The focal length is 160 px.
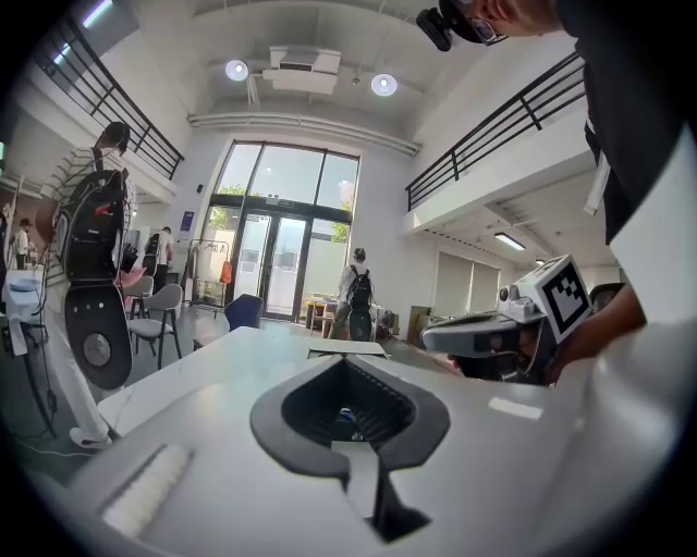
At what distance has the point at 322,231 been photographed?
373.5 centimetres

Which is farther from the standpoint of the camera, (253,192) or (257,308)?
(253,192)

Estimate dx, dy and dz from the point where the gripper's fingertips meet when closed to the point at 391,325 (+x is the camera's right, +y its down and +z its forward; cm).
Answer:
(105.0, 110.2, 351.1)

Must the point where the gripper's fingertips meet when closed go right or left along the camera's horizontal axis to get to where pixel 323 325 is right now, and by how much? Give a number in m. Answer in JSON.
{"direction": "left", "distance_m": 0.407}

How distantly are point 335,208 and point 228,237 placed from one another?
2613mm

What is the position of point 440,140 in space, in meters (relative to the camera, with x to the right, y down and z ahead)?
(2.125, -3.026, 2.762)

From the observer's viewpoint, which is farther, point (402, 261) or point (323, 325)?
point (402, 261)

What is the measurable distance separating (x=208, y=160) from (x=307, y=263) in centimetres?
362.5

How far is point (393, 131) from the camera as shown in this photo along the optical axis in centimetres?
362.7

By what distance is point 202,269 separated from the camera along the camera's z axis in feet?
9.898

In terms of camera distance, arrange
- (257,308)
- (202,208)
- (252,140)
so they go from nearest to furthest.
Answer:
(257,308)
(202,208)
(252,140)

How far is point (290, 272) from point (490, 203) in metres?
3.904

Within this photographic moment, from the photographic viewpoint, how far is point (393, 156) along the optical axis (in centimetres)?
393.6

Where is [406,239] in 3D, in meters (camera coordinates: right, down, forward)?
(1.551, -0.912, 3.973)

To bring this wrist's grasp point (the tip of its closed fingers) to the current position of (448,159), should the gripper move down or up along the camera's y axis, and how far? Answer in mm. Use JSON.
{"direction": "up", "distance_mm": 2324}

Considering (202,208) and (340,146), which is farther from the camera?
(340,146)

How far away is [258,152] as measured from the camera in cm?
341.2

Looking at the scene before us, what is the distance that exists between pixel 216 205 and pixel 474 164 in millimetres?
5283

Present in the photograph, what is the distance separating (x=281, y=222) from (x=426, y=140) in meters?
4.204

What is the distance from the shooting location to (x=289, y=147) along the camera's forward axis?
3587 millimetres

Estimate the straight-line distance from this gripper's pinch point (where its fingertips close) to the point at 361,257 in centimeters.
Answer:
210.8

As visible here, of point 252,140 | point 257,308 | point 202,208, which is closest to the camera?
point 257,308

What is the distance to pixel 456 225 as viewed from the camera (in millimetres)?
3239

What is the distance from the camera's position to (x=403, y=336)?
390.1 cm

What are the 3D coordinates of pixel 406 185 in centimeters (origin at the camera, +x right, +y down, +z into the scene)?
(166.5, -246.1, 399.9)

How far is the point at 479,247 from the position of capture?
4316 mm

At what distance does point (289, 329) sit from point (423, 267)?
3557 millimetres
